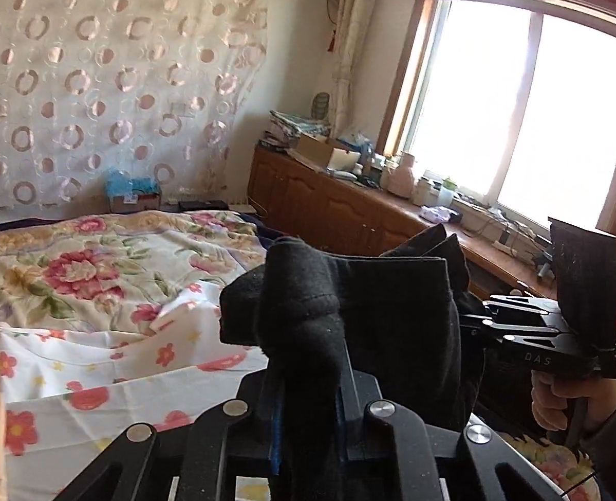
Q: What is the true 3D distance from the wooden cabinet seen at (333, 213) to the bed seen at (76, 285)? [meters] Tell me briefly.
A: Around 1.27 m.
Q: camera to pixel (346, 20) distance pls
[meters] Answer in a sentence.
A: It's about 1.73 m away.
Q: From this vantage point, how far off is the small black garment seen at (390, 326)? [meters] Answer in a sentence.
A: It's roughly 0.12 m from the lens.
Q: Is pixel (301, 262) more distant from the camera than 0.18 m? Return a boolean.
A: false
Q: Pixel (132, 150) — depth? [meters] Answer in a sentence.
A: I'd estimate 1.62 m.
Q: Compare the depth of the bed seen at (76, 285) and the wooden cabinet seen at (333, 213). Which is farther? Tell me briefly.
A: Looks like the wooden cabinet.
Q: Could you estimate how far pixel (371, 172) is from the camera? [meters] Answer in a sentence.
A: I'd estimate 1.82 m.
